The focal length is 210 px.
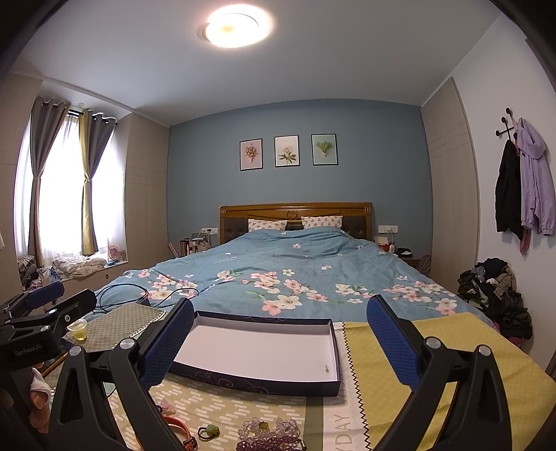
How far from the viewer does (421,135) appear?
2.039 meters

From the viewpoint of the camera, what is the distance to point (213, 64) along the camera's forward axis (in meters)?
1.449

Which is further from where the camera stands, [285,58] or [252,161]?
[252,161]

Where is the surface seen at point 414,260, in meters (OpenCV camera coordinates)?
(1.593, 0.239, 2.151)

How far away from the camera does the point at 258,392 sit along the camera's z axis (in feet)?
0.789

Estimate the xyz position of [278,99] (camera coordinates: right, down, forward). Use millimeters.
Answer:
(-5, -1802, 2306)

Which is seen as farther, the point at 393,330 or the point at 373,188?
the point at 373,188

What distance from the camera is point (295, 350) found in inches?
13.64

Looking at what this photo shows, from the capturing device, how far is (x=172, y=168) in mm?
2751

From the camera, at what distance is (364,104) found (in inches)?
84.63

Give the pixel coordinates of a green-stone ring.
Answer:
(209, 431)

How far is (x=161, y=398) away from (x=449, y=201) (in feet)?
8.562

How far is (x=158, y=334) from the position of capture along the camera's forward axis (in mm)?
75

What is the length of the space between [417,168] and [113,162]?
384.6cm

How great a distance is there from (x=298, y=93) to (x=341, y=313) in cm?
253.4

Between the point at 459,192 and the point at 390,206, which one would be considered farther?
the point at 390,206

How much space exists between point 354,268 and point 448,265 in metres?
1.511

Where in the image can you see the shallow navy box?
(264, 380)

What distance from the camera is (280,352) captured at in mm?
343
